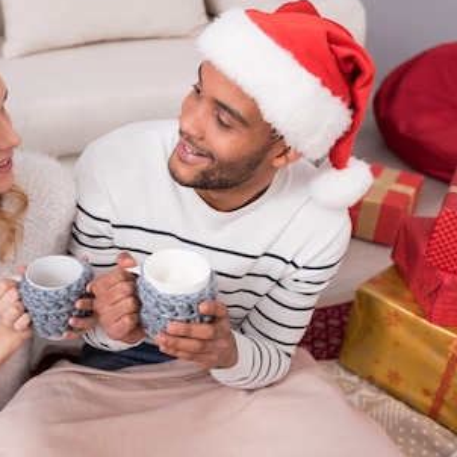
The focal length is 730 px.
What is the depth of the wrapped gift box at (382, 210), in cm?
225.6
